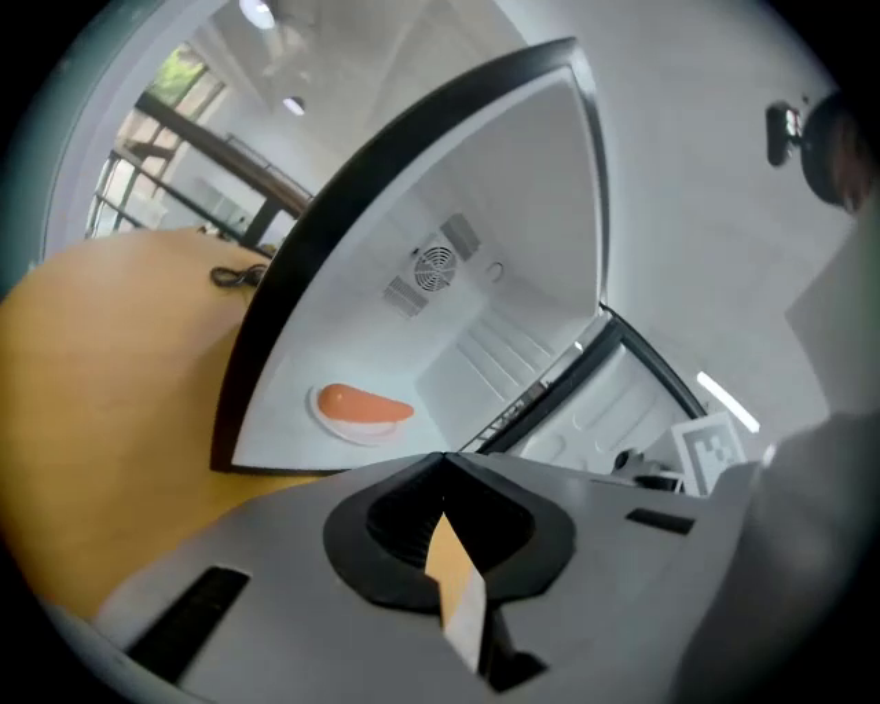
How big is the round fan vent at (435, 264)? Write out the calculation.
True span ≈ 8.4 cm
Edge pixels: (435, 246), (435, 290)
Span in pixels = 290 - 246 = 44 px
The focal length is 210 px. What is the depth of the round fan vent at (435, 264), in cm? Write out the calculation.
Distance = focal length * true span / span in pixels = 210 * 8.4 / 44 = 40.1 cm
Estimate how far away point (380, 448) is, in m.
0.296
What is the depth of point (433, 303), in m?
0.424
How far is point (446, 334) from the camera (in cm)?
50.2
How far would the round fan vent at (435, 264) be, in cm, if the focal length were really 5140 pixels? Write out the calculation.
Distance = focal length * true span / span in pixels = 5140 * 8.4 / 44 = 981.3 cm
